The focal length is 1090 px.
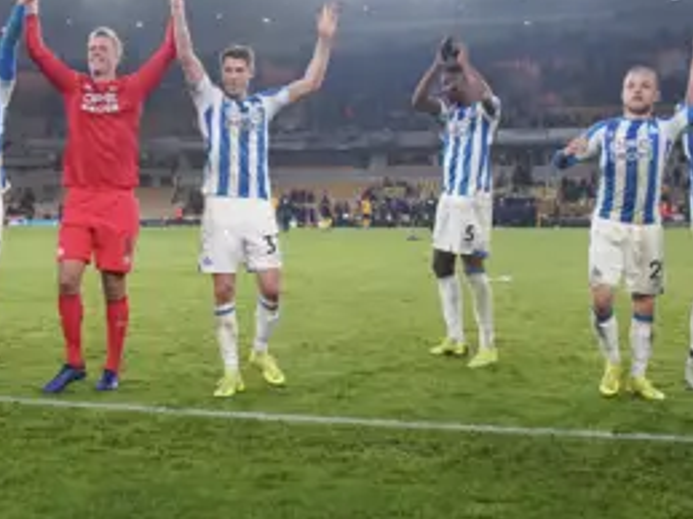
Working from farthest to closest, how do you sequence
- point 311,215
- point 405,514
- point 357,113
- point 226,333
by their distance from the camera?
point 357,113, point 311,215, point 226,333, point 405,514

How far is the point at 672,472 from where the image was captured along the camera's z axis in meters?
5.85

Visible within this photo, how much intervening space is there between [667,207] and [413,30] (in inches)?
641

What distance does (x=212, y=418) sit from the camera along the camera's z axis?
6.91 meters

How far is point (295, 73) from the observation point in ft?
189

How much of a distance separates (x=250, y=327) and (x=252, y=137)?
4.30 m

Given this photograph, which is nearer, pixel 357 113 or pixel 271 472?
pixel 271 472

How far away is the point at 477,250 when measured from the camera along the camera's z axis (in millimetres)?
10003

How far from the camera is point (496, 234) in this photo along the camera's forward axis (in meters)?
38.3

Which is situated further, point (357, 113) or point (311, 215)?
point (357, 113)

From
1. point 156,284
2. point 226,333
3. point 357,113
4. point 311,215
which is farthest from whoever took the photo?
point 357,113

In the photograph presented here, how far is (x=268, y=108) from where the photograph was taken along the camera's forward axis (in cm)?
823

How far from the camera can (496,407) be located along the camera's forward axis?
25.0 ft

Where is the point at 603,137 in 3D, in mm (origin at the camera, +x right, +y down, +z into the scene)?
(1827, -901, 8262)

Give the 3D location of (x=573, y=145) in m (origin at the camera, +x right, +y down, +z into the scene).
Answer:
(1.69, -0.88, 8.58)

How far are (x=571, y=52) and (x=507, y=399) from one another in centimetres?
5185

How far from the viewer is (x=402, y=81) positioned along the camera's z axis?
5856 cm

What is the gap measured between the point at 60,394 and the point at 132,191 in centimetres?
156

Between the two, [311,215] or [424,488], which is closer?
[424,488]

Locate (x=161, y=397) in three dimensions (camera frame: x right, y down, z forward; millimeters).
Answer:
(-1287, 957, 7617)

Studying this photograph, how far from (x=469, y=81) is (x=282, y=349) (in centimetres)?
300

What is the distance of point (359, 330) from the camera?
12079mm

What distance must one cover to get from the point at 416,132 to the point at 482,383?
48328 millimetres
